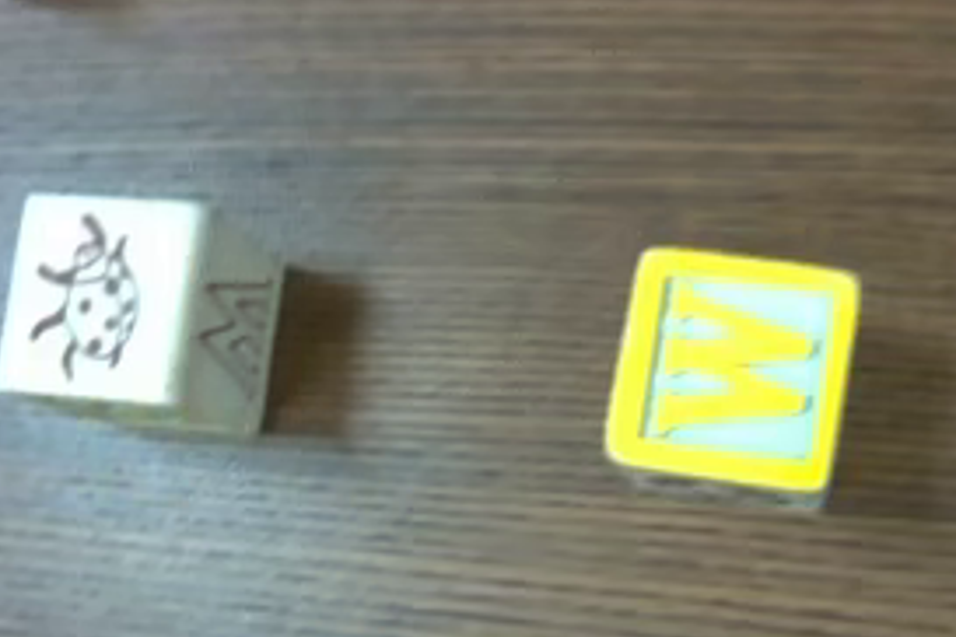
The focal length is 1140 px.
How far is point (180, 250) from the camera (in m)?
0.17
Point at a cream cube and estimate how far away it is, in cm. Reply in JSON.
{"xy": [141, 295], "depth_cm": 16.5}
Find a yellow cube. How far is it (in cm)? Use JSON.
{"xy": [726, 411], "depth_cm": 14.9}
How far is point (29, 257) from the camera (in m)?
0.17
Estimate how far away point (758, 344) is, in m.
0.15
